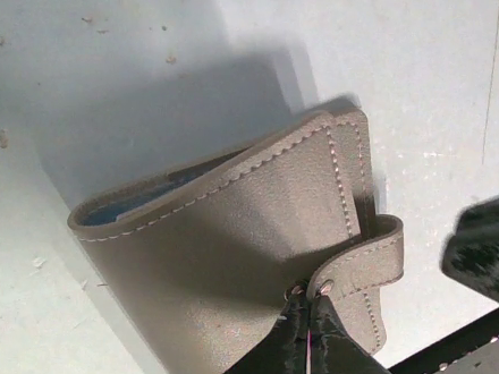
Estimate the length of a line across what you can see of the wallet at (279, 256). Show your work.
Physical size ~ 8.5 cm
Endpoints: (127, 314), (390, 215)
Size in the image = sqrt((390 - 127)**2 + (314 - 215)**2) = 281 px
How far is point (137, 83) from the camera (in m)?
0.110
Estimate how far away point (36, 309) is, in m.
0.131
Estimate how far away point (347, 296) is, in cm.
16.2
